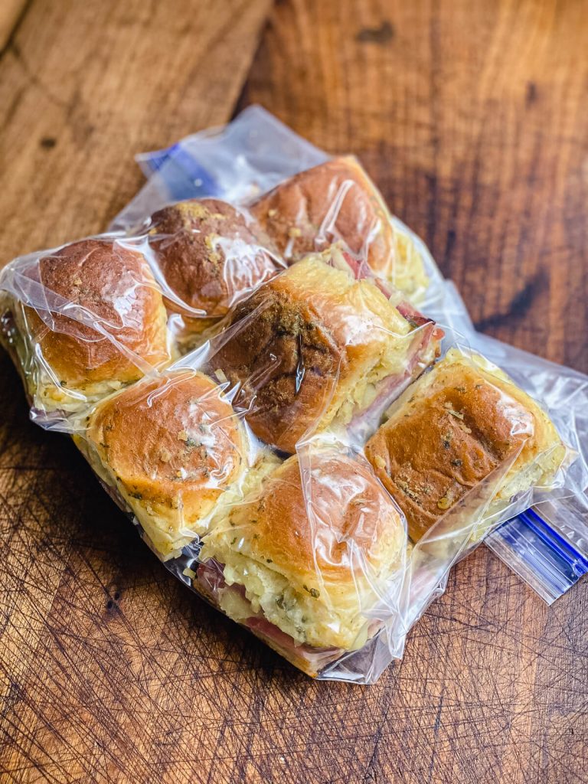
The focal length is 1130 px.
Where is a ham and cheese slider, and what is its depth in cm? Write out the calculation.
Pixel: (319, 351)
Opposite edges: (210, 371), (433, 325)
Apparent span = √((433 - 210)² + (371 - 325)²) = 228 px
True span ≈ 7.9 cm
Distance from the camera = focal length · true span / apparent span = 1130 · 7.9 / 228 = 39.2 cm
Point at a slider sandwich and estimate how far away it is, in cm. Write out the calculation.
Pixel: (308, 558)
Opposite edges: (253, 630), (372, 474)
Apparent span = √((372 - 253)² + (630 - 474)²) = 196 px
True span ≈ 6.4 cm
Distance from the camera = focal length · true span / apparent span = 1130 · 6.4 / 196 = 36.9 cm
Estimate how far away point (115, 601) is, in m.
0.401
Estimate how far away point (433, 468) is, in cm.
38.4
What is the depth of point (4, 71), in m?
0.540
